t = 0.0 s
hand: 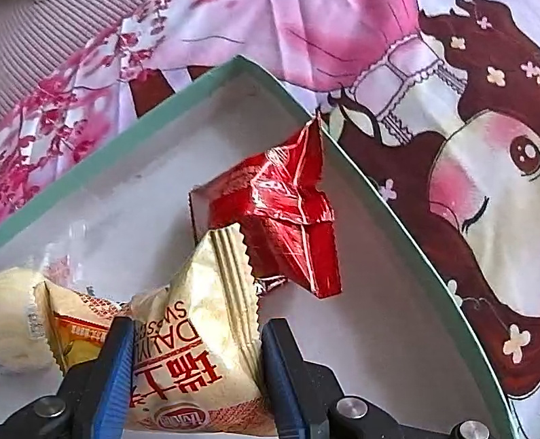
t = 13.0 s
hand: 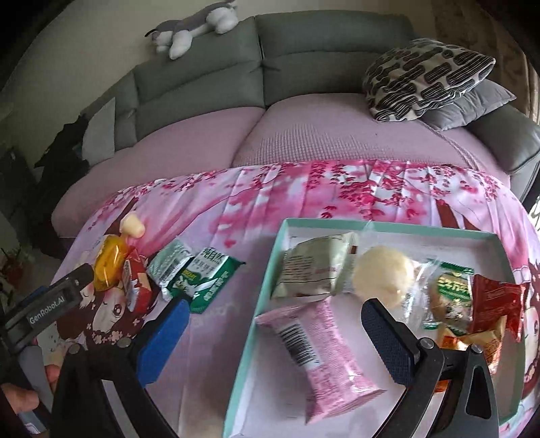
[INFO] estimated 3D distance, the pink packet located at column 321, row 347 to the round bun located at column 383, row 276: 3.0 in
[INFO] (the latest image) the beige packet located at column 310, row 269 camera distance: 6.8 in
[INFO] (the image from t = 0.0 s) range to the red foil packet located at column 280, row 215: 5.7 in
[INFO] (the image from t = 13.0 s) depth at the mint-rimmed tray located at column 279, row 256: 8.6 in
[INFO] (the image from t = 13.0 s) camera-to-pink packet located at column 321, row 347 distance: 5.1 in
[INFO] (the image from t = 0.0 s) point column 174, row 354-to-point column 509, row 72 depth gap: 3.7 in
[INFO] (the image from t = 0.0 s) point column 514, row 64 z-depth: 7.6 in
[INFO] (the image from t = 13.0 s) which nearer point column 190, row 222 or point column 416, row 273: Point column 416, row 273
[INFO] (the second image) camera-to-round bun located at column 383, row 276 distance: 6.0 in
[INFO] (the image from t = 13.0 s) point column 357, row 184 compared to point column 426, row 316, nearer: Point column 426, row 316
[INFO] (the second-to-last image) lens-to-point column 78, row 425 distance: 2.7 in
